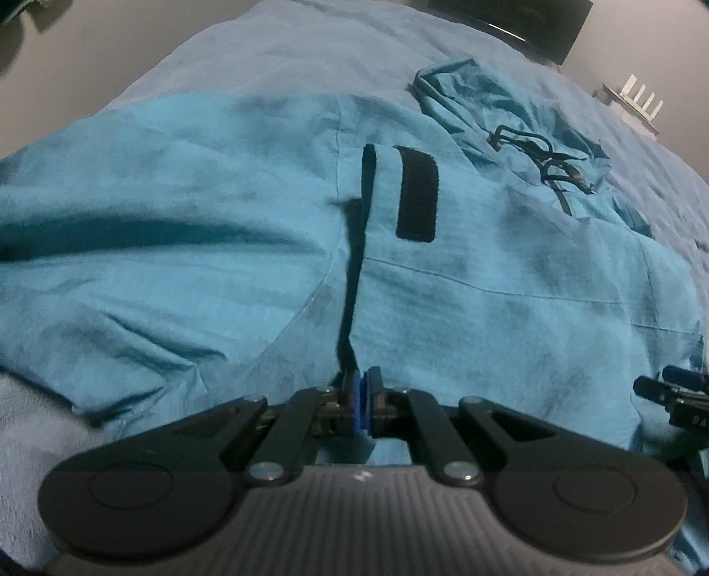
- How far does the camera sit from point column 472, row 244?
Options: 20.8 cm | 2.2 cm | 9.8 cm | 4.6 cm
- 20.8 cm
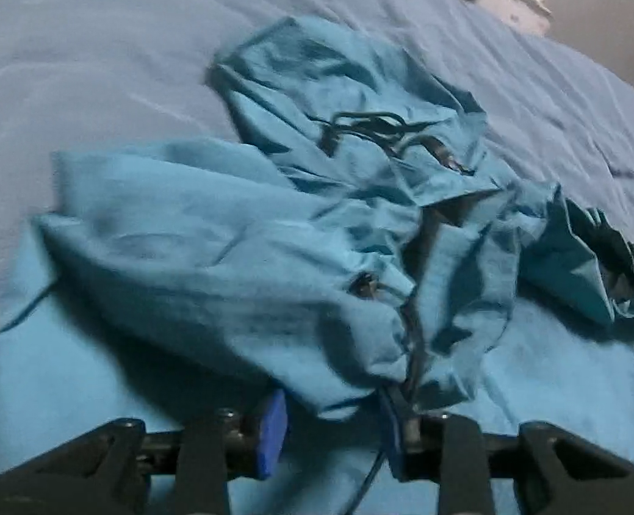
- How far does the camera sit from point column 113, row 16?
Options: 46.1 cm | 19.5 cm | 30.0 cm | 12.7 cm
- 46.1 cm
